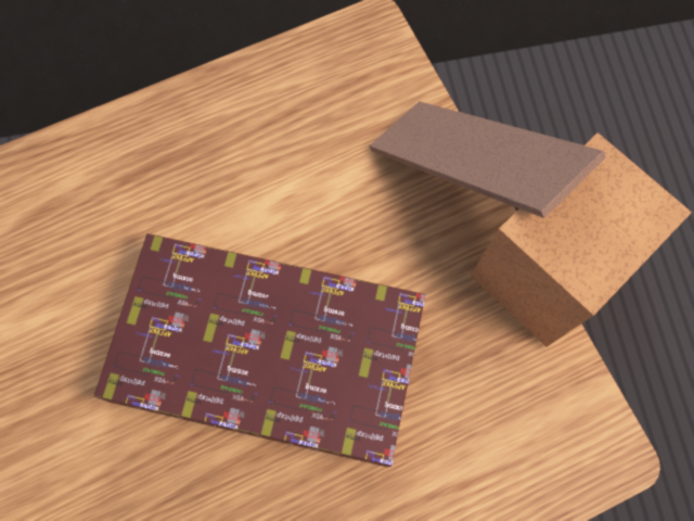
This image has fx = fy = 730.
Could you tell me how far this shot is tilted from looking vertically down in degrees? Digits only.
17
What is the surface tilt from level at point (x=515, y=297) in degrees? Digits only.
90
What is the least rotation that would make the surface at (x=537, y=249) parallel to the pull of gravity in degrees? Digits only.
90
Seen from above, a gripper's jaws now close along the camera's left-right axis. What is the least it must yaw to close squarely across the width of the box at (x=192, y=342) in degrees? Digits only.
79
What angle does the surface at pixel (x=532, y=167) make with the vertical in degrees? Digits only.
50
